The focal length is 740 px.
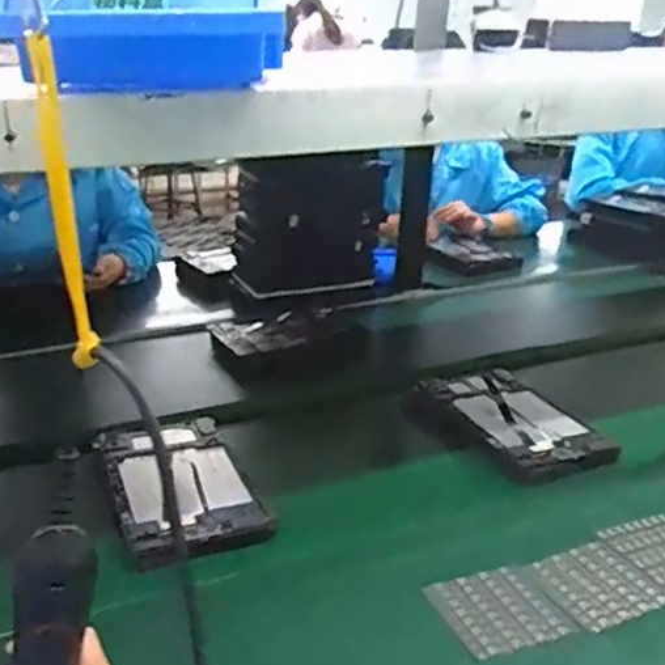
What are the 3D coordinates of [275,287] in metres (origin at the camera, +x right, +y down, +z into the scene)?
(-0.109, -0.084, 1.379)

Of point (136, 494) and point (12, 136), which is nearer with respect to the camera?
point (12, 136)

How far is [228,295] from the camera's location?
4.654 ft

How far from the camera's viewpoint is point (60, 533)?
1.083 feet

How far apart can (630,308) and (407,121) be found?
1.106 metres

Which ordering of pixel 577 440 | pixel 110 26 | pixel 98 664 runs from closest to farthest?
pixel 98 664
pixel 110 26
pixel 577 440

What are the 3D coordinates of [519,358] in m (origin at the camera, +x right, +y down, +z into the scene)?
(0.299, 0.043, 1.247)

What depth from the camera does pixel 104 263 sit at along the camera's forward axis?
134.2 centimetres

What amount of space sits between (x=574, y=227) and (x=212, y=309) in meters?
0.939

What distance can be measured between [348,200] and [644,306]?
2.196 ft

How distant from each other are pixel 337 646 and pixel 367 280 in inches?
34.40

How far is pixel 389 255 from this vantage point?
4.892 ft

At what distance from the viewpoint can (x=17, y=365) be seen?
1.169 m

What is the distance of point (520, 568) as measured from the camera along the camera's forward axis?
749 mm

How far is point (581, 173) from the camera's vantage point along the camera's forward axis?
2.115 meters

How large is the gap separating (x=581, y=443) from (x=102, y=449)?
581mm

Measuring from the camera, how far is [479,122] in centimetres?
65.1

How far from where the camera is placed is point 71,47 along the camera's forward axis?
46.9 centimetres

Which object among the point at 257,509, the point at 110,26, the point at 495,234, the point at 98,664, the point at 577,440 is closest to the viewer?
the point at 98,664

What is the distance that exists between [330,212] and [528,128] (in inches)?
26.90

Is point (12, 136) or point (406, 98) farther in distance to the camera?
point (406, 98)

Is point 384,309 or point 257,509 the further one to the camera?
point 384,309

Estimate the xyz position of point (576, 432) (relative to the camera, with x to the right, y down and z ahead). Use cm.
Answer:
(30.8, 12.9, 98.3)
